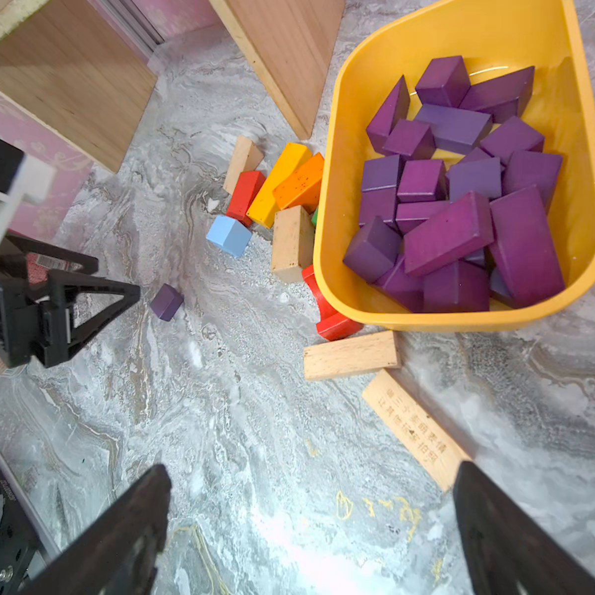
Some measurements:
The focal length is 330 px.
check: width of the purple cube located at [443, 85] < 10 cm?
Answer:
yes
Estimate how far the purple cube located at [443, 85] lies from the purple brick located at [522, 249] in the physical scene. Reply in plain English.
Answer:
Just about 15.1 cm.
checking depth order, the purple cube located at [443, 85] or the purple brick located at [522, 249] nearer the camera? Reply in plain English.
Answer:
Looks like the purple brick.
